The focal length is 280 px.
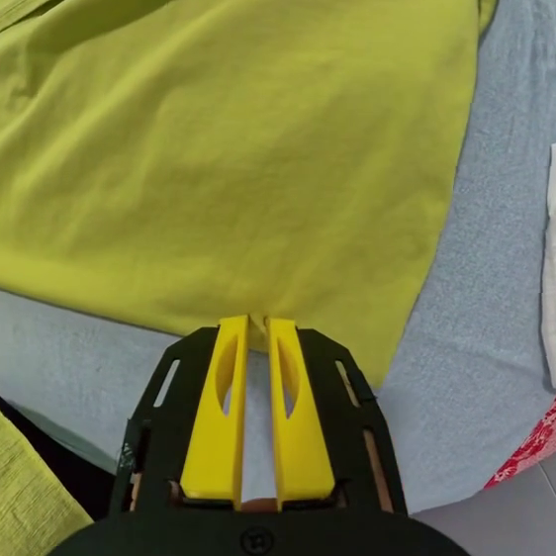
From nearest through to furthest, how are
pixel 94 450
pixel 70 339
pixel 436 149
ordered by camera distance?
pixel 436 149 < pixel 70 339 < pixel 94 450

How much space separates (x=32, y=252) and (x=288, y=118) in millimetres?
289

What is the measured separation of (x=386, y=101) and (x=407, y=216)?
8.1 cm

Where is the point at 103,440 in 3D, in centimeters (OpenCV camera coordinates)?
(-25.8, 22.6, 30.3)

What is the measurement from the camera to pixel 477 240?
0.612 feet

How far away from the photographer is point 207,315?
0.742ft

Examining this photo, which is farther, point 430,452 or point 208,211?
point 430,452

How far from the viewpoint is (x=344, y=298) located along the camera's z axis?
8.17 inches

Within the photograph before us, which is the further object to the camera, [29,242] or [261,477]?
[261,477]

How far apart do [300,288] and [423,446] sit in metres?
0.229

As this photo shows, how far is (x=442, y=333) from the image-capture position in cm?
20.9

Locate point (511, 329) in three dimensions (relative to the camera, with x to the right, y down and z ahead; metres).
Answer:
(0.216, 0.036, 0.198)

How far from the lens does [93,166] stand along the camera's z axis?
203mm

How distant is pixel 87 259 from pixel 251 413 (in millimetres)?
214

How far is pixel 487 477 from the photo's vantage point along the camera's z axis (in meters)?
0.246

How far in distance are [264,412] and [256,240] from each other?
0.531ft

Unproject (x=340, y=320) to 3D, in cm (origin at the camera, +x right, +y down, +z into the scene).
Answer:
(5.0, 3.2, 21.2)

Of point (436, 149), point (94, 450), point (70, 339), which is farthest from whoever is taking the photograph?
point (94, 450)

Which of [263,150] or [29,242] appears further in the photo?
[29,242]

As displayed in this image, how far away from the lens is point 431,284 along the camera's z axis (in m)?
0.200

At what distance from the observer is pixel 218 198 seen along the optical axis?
201mm

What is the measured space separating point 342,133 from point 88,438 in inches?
19.33

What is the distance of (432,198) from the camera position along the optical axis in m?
0.181
